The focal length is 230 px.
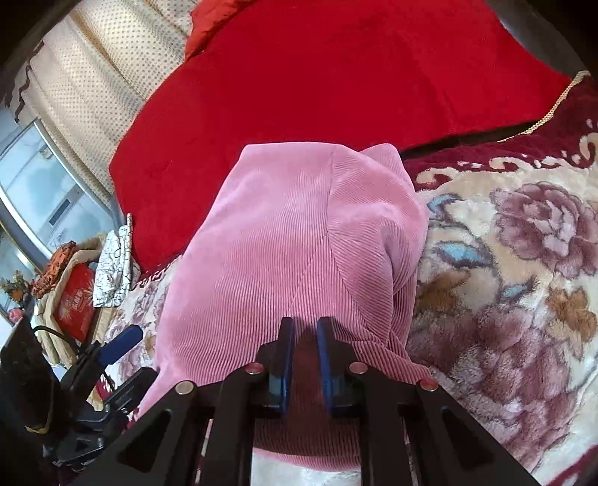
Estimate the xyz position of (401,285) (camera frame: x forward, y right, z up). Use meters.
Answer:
(0.127, 0.059, -0.014)

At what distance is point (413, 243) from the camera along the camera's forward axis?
0.431 ft

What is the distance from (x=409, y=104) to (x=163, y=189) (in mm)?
642

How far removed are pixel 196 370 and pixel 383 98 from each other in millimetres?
409

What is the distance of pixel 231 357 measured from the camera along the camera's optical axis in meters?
0.118

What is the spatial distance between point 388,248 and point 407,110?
287mm

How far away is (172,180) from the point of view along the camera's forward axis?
1.730 ft

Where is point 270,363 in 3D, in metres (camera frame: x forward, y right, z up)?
(0.083, -0.013, -0.039)

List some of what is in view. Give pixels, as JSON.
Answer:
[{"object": "red box", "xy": [72, 298]}]

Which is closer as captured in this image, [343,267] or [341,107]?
[343,267]

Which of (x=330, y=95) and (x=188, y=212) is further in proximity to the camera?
(x=188, y=212)

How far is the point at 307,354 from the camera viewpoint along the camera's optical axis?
10.7 centimetres

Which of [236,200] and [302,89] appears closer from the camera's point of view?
[236,200]

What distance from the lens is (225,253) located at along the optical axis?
6.31 inches

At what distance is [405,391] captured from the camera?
0.219 feet

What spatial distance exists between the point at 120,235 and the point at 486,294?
105.9 centimetres

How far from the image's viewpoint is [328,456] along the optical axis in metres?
0.076

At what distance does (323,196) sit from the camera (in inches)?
6.58
